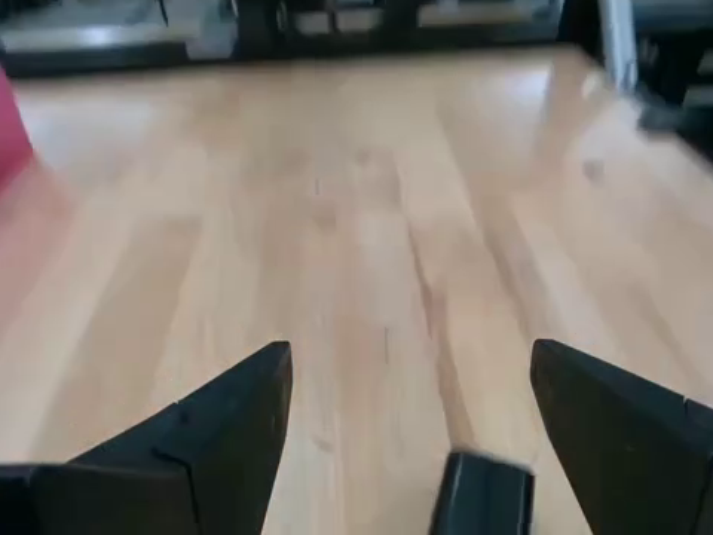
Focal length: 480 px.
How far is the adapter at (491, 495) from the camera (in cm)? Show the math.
Actual size ≈ 3.6 cm
Edge pixels: (440, 492), (532, 498)
Size in pixels = sqrt((532 - 440)^2 + (498 - 492)^2) = 92 px
Distance = focal length * actual size / size in pixels = 480 * 3.6 / 92 = 18.8 cm
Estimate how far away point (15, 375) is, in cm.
24.7
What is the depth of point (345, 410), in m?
0.22
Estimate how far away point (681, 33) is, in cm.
53.7
